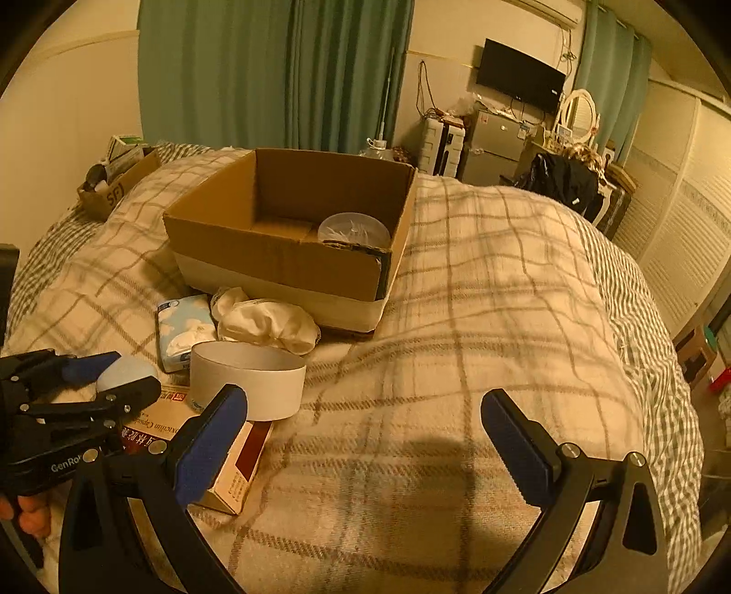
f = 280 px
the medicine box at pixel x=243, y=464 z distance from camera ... 0.118 meters
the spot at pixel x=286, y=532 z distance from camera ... 0.089 meters
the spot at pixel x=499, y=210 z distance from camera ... 0.358 meters
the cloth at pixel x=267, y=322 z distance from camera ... 0.208 meters
